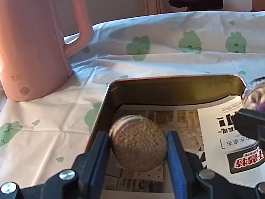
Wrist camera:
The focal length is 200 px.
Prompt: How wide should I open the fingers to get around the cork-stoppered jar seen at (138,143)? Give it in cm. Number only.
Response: 3.1

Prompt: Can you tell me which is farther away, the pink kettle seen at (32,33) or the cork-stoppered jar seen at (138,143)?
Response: pink kettle

